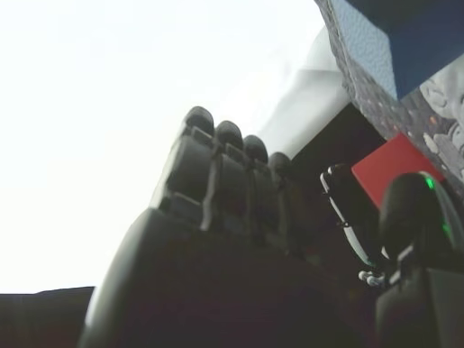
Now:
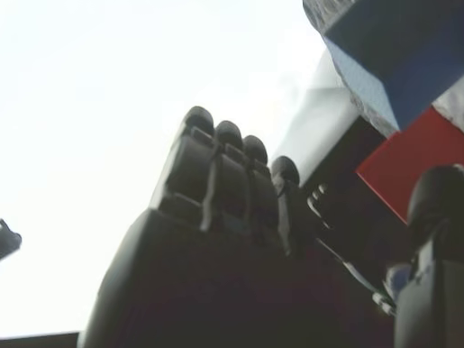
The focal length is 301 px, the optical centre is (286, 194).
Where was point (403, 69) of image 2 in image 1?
[412, 26]
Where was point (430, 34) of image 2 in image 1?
out of view
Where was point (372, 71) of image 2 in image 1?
[380, 24]
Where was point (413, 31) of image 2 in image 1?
out of view
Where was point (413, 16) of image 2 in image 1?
out of view
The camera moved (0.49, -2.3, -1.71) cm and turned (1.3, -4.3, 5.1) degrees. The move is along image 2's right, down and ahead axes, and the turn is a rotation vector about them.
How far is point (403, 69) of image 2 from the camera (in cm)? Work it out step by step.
In image 1: (412, 26)
Lens distortion: small
Without the rotation = (412, 26) rotated by (-1.3, 4.3, -5.1) degrees = (422, 18)
Disparity in y = 18 - 69 = -51 px
Pixels from centre = 18 - 194 = -176 px
Depth = (focal length × move down - pixels from centre × move ahead) / disparity = (301 × (-2.3) - (-176) × (-1.71)) / (-51) = (-692.3 - 300.96) / (-51) = -993.26 / (-51) = 19.5 cm
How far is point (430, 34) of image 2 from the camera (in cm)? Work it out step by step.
In image 1: out of view, so can't triangulate
Depth ≈ 18.1 cm
